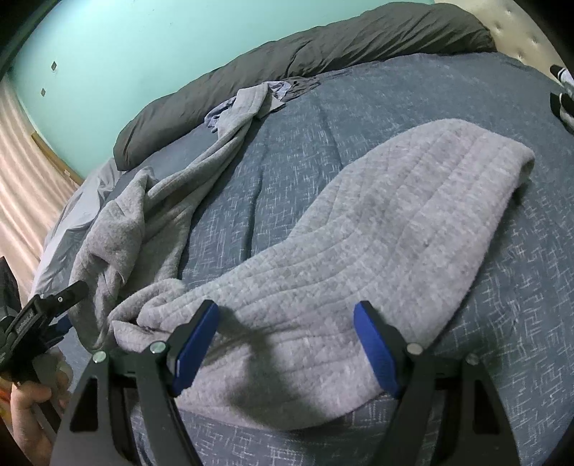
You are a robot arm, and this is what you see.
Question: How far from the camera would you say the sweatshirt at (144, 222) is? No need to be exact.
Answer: 22 centimeters

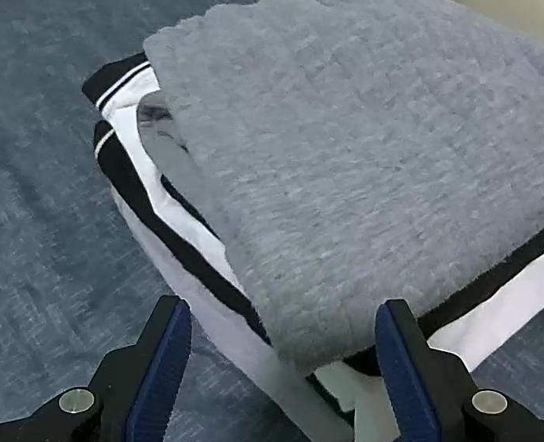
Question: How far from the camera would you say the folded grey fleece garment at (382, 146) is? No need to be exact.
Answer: 20 centimeters

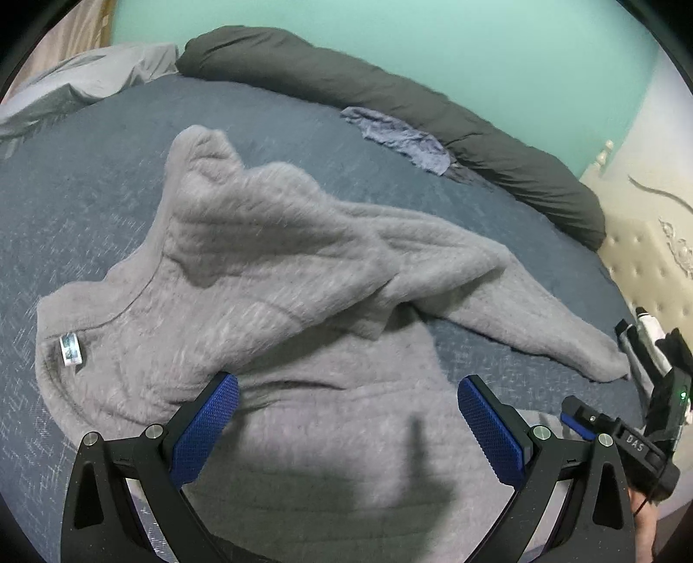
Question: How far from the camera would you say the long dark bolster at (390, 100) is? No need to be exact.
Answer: 62 centimeters

